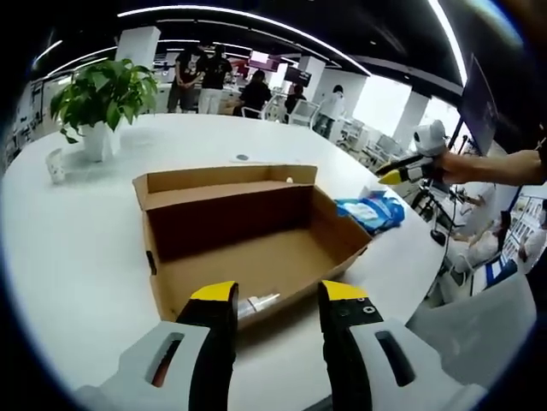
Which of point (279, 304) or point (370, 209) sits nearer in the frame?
point (279, 304)

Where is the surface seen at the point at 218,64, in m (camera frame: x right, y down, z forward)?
(-0.899, -2.021, 1.929)

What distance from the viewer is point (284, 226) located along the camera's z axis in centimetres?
35.0

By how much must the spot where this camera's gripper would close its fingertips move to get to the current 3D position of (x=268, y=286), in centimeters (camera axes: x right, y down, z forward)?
(-1.4, 6.7, 11.5)

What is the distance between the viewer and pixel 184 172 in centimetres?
32.1

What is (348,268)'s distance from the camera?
1.019ft

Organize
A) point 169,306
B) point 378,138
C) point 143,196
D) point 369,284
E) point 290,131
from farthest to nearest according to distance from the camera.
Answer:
point 378,138
point 290,131
point 369,284
point 143,196
point 169,306

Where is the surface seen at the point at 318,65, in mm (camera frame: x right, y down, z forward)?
(1426, -5183, 5196)

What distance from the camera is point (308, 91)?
17.923 feet

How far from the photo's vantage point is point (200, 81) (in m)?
2.049

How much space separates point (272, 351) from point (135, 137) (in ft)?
2.469

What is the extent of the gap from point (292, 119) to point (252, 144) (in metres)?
2.575

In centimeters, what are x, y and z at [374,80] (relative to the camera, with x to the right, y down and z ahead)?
(292.1, -382.9, 403.5)

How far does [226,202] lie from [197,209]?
4.2cm

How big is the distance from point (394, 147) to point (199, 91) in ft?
14.126

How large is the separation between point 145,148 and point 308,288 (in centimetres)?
58.9

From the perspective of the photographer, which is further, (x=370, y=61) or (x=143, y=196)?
(x=370, y=61)

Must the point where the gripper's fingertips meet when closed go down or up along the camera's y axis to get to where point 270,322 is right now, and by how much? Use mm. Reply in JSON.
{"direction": "down", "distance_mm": 104}

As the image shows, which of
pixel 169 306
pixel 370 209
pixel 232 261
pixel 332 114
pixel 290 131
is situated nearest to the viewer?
pixel 169 306

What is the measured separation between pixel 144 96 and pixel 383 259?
30.45 inches

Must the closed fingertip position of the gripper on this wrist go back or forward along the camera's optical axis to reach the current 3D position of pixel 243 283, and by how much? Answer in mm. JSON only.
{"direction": "forward", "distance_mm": 108}

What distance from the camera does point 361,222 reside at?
0.363m

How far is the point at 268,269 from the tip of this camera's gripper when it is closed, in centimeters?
14.9

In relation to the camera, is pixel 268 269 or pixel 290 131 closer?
pixel 268 269

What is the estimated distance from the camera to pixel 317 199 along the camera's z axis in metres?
0.331

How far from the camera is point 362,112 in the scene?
4552mm

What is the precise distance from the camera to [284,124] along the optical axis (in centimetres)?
112.7
